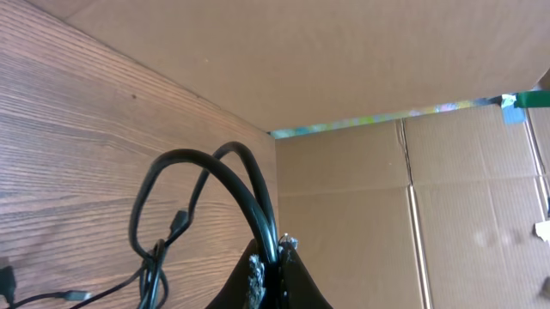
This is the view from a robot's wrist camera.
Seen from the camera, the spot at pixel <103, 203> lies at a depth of 16.8 in.
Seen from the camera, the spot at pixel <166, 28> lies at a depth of 17.6 in.
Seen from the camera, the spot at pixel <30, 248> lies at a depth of 13.3 in.
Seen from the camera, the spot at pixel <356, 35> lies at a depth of 19.3 in.
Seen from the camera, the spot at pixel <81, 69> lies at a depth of 16.7 in.
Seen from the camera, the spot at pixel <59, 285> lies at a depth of 14.2 in.
